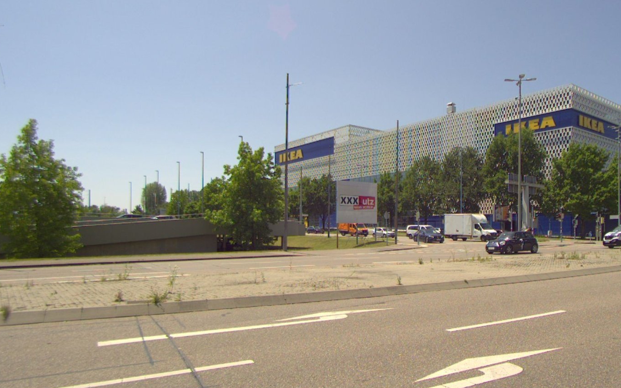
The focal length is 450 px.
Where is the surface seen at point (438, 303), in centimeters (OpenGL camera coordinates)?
(255, -209, -859)

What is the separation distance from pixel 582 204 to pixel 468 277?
2664 inches

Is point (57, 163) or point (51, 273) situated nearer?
point (51, 273)

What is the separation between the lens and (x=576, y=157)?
222ft

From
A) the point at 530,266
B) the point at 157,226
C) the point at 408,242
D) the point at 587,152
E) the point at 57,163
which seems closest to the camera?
the point at 530,266

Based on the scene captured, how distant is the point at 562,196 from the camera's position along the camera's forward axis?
6952 cm

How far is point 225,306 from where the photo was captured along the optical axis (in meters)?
8.50

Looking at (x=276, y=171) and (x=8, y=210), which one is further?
(x=276, y=171)

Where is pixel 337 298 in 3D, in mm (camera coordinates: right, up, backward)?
(584, -2136, -9381)

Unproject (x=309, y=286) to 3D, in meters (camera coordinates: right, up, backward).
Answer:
(-0.01, -2.03, -10.25)

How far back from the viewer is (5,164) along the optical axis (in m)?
26.9

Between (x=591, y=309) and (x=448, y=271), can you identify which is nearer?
(x=591, y=309)

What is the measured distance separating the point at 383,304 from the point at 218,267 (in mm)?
11839

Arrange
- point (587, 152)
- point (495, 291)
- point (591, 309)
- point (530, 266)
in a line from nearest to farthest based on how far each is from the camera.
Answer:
point (591, 309)
point (495, 291)
point (530, 266)
point (587, 152)

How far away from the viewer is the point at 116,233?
3262cm

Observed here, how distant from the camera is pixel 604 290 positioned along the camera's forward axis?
9.83 meters

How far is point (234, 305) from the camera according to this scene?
858 cm

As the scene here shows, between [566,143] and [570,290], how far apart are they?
71380 millimetres

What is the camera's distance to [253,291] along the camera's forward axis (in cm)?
963

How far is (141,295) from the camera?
9.40 meters

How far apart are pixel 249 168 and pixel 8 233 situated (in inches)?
576

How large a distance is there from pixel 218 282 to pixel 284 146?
20.2 metres

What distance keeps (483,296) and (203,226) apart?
29.1m
